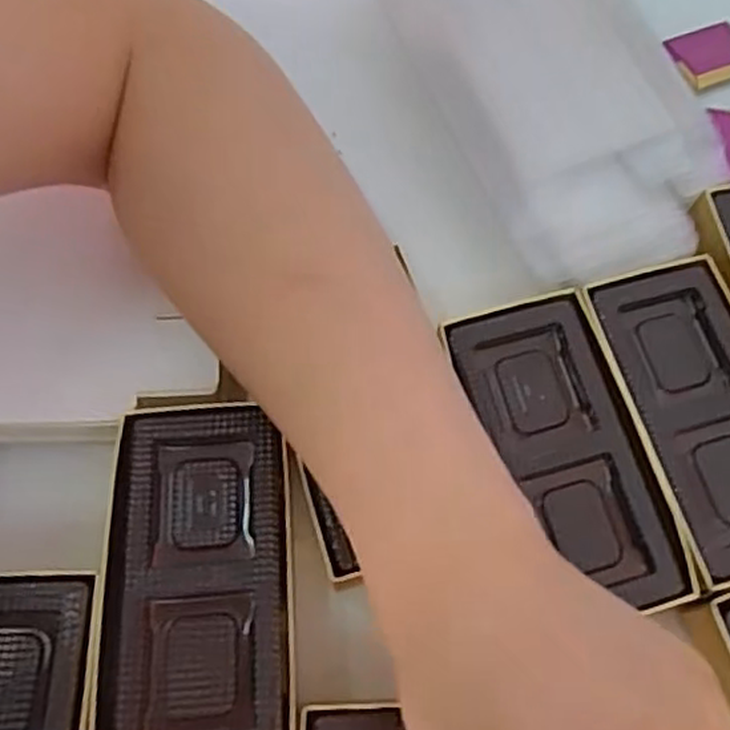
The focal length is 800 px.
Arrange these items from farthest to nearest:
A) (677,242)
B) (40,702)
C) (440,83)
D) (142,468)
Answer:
(440,83)
(677,242)
(142,468)
(40,702)

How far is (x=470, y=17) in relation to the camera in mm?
353

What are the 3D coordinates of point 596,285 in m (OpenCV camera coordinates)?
(0.088, -0.030, 0.297)

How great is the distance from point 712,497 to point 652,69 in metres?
0.18

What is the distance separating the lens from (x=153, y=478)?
0.903 feet

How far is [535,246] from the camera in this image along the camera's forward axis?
1.020 ft

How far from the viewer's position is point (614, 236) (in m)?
0.31

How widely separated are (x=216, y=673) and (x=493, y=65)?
264 mm

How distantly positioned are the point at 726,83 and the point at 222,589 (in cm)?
32.0

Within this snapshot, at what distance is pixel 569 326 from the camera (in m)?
0.29

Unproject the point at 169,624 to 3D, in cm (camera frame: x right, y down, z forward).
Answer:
(-6.0, 8.0, 25.7)

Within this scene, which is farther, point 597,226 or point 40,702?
point 597,226

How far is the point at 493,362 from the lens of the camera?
290mm

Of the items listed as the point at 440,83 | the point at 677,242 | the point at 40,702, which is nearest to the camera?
the point at 40,702

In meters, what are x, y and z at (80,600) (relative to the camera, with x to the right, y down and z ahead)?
(-0.088, 0.072, 0.256)

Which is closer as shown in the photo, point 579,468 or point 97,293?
point 579,468

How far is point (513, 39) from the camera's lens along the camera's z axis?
346mm

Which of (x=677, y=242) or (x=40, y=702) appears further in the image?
(x=677, y=242)

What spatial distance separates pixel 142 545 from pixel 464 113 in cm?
21.8

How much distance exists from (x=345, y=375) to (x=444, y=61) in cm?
18.4

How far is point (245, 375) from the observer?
0.843ft

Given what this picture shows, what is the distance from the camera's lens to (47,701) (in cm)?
24.9

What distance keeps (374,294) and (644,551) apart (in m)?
0.12
